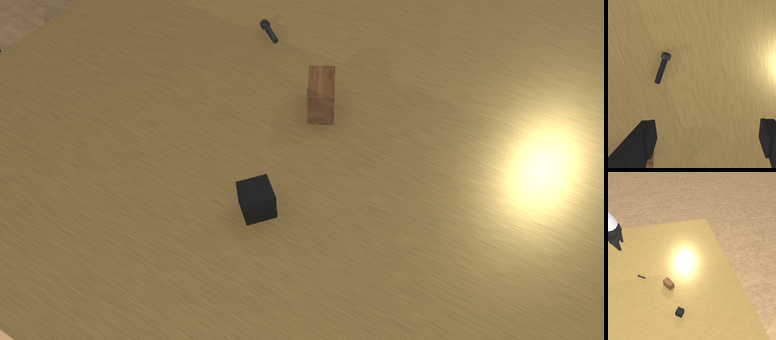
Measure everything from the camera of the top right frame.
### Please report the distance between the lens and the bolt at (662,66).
36.9 centimeters

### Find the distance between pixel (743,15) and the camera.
35.9 centimeters

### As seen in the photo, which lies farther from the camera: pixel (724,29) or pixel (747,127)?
pixel (747,127)

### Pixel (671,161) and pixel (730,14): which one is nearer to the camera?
pixel (730,14)

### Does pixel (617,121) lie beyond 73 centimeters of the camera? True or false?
false

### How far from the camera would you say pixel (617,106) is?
40.6 centimeters

